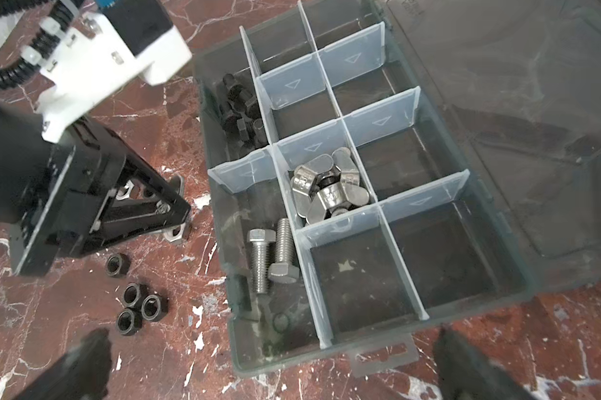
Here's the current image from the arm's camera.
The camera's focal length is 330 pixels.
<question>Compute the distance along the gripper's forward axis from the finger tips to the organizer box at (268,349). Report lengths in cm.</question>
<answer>~11.2 cm</answer>
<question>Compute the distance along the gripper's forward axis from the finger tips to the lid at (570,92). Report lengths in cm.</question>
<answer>~20.5 cm</answer>
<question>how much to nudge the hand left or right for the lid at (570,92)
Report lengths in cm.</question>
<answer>right 25.7 cm</answer>
